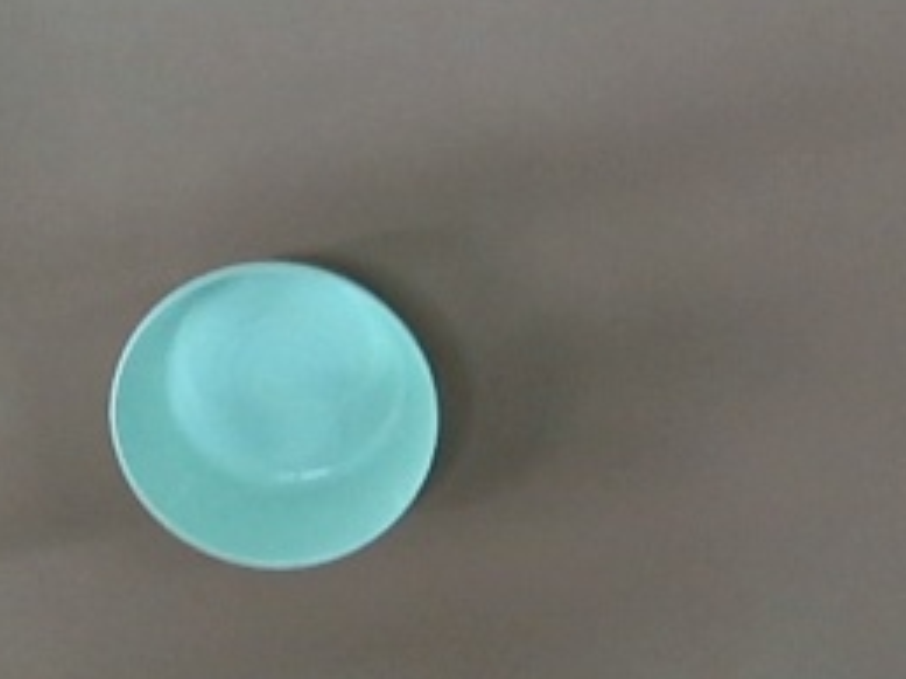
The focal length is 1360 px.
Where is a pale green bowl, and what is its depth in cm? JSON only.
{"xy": [271, 414], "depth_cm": 53.5}
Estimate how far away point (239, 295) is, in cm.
51.6
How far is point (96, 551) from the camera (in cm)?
55.3
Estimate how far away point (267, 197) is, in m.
0.508
